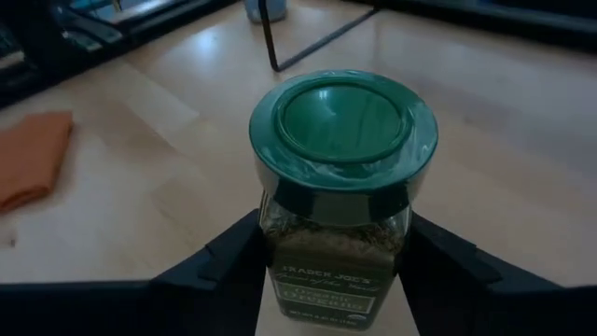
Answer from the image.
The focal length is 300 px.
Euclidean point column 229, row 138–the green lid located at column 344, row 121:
22.2 cm
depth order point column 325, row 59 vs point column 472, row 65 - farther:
Point column 325, row 59
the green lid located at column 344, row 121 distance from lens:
7.7 cm
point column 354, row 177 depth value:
6.6 cm
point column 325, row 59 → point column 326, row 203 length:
32.7 cm
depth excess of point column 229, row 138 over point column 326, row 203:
21.6 cm
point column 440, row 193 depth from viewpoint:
21.1 cm
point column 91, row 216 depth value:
24.0 cm
